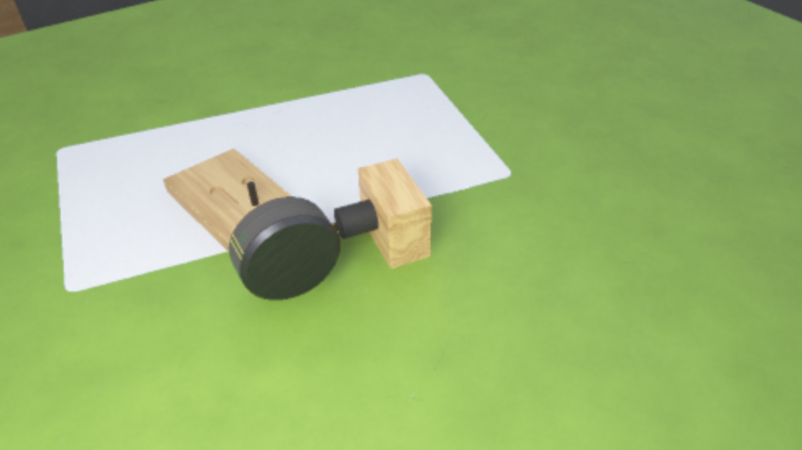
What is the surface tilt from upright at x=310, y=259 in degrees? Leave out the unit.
0
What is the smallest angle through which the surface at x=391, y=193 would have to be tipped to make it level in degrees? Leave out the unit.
0
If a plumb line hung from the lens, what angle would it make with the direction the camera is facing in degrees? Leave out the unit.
49
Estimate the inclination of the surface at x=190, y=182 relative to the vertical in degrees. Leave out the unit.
90
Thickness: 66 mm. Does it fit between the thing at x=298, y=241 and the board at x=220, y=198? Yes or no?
No.
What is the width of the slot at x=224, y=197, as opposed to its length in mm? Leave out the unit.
13
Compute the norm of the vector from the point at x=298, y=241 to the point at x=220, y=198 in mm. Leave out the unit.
159
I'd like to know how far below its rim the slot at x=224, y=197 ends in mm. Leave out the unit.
5
